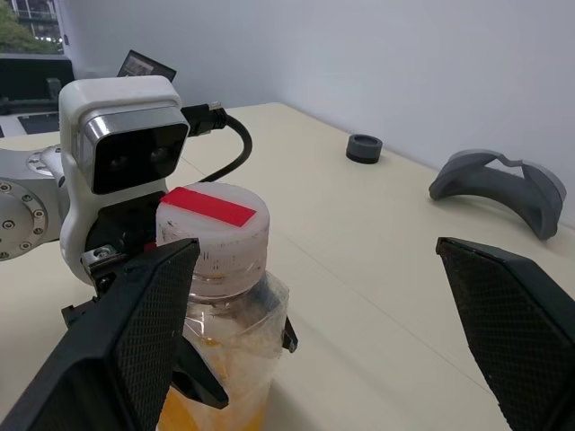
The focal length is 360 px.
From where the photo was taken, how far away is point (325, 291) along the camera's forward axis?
359 millimetres

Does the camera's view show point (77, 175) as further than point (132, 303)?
Yes

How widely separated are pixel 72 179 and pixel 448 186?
50.8 centimetres

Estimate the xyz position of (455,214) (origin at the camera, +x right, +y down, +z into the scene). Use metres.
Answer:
(0.257, -0.001, 0.526)

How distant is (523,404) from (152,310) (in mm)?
74

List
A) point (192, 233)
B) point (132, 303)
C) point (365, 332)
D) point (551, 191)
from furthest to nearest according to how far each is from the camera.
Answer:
point (551, 191) > point (365, 332) > point (192, 233) > point (132, 303)

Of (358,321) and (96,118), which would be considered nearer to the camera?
(96,118)

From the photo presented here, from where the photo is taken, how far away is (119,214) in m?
0.17

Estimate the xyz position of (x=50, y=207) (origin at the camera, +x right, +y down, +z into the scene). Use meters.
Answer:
(-0.142, -0.004, 0.214)

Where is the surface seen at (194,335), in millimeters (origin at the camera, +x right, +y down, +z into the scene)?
(-34, 46, 134)

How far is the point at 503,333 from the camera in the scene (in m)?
0.07

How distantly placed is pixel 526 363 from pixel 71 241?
191 millimetres

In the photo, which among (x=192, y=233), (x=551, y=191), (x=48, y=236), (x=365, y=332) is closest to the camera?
(x=192, y=233)

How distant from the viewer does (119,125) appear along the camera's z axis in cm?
13.5

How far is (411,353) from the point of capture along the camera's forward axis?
0.999ft

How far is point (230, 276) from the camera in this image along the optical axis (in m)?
0.13

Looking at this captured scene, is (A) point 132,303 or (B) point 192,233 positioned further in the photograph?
(B) point 192,233

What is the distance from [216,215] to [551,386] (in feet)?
0.34

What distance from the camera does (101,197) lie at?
0.17 meters

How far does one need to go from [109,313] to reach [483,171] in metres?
0.56

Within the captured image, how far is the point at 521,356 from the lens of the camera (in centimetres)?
6.7

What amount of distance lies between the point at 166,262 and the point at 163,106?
0.314ft

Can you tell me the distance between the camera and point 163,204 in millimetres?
139
